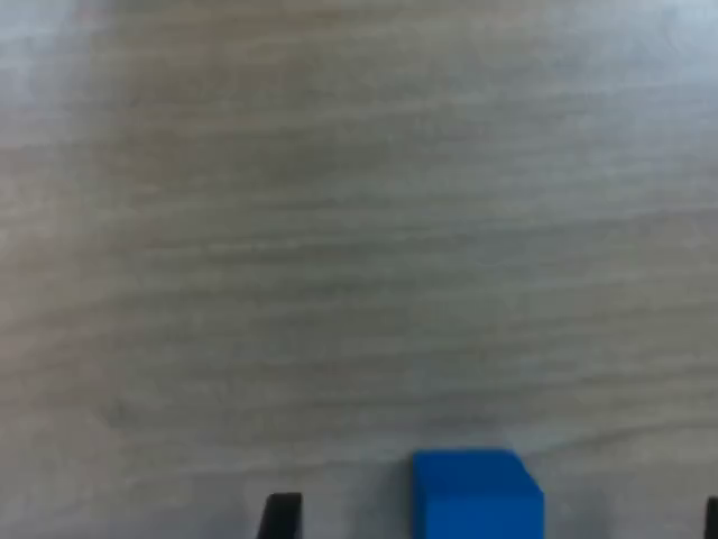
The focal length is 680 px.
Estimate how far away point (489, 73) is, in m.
0.16
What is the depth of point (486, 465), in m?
0.16
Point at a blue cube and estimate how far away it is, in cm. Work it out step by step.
Position in the image: (472, 494)
Edge pixels: (413, 494), (542, 494)
Span in pixels = 542 - 413 = 129 px
Actual span ≈ 2.9 cm
Distance = focal length * actual span / span in pixels = 680 * 2.9 / 129 = 15.3 cm
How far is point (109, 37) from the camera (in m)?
0.15
